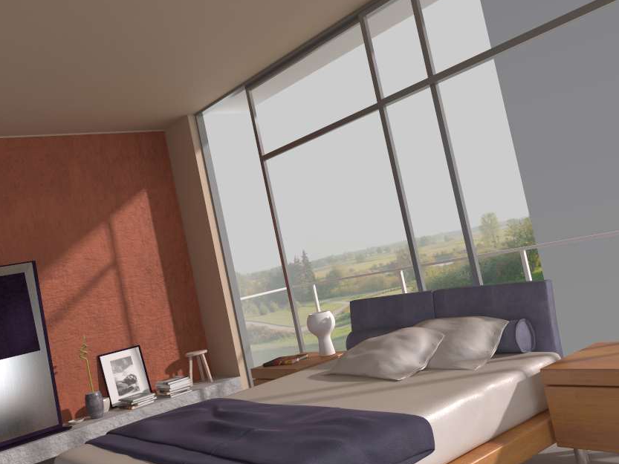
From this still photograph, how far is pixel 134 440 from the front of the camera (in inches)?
136

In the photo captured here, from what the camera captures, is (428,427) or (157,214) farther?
(157,214)

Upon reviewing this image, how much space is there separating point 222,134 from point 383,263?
7555mm

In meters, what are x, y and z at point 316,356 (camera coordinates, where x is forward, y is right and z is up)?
(5.24, 0.06, -0.99)

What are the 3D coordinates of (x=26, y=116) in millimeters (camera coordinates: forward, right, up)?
(5998, -2603, 1066)

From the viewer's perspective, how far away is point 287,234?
78.9 ft

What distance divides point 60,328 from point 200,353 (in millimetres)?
1447

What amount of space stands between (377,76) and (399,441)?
316cm

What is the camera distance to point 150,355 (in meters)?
7.05

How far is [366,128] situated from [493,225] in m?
5.77

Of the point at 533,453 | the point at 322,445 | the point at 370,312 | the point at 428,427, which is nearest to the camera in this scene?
the point at 322,445

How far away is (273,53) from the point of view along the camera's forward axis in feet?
18.8

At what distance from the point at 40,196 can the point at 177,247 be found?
5.18 ft

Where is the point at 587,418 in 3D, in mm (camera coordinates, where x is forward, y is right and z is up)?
(3114, 1298, -871)

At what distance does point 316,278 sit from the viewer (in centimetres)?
2396

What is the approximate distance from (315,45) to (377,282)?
18759 mm

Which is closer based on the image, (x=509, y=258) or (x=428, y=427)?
(x=428, y=427)

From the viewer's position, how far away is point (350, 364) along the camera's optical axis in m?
4.07

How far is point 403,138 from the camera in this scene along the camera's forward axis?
79.1ft

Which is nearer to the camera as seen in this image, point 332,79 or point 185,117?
point 185,117

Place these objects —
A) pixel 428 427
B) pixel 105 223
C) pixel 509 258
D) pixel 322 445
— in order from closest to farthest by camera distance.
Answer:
pixel 322 445
pixel 428 427
pixel 105 223
pixel 509 258

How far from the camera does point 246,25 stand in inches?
195

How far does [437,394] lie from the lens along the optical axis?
317 centimetres
